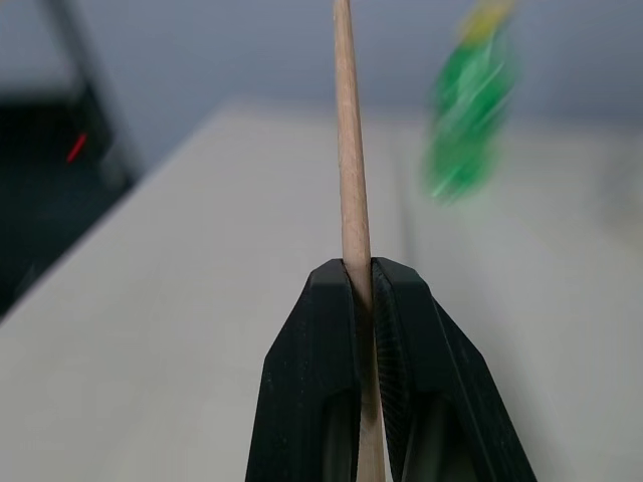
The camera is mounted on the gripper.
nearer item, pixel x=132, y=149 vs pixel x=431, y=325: Pixel x=431, y=325.
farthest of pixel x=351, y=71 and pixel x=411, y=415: Pixel x=351, y=71.
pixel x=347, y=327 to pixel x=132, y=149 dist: 88cm.
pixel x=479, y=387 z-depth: 6cm.
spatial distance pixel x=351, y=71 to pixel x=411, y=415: 9cm.
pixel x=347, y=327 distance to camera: 7cm.
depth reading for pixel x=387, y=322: 7cm.
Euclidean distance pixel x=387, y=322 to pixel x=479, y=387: 2cm.
